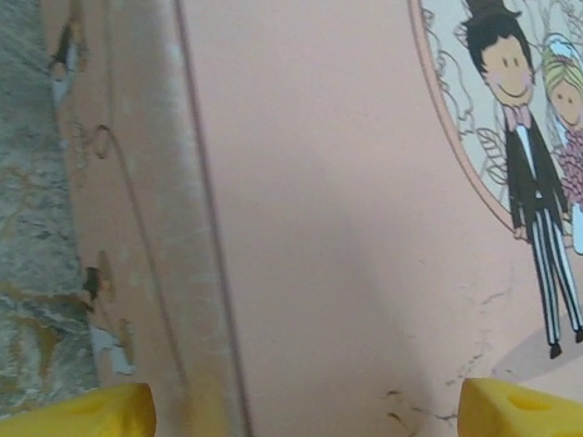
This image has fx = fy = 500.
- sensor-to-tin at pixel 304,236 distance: 3.3 in
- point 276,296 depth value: 3.2 in
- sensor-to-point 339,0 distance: 3.9 in
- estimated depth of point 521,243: 4.9 in
